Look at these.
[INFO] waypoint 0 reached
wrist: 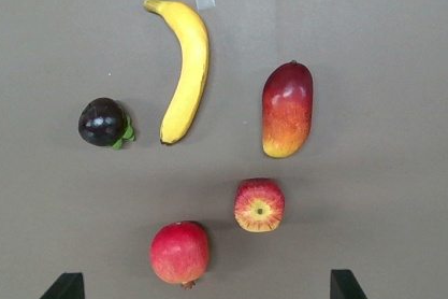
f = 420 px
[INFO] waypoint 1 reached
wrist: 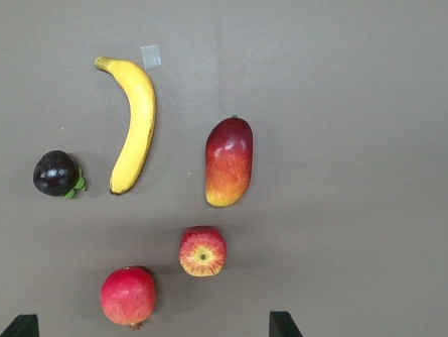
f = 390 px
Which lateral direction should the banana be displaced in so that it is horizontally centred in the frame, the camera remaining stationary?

Right

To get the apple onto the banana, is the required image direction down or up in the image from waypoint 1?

Up

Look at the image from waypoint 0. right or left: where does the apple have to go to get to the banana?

Left

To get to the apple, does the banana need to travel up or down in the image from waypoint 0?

Down

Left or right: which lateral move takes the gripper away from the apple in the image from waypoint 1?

Left

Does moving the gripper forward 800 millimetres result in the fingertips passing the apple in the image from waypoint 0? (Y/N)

Y

